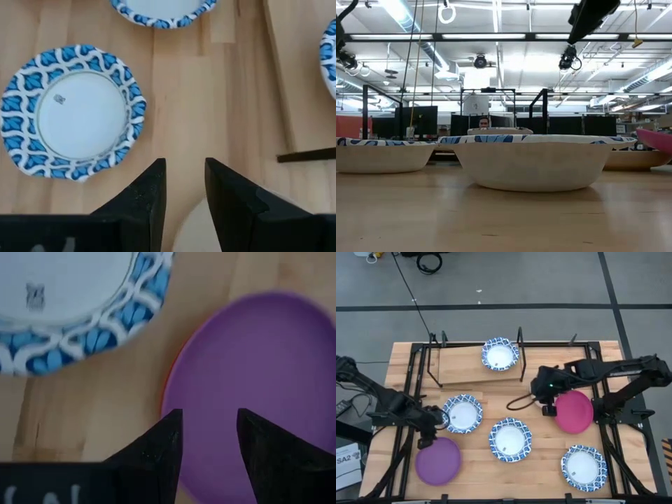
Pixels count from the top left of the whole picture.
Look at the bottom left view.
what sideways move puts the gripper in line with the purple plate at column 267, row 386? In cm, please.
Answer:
6.7cm right.
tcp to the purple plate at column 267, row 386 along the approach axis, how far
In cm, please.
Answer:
Roughly 11.9cm.
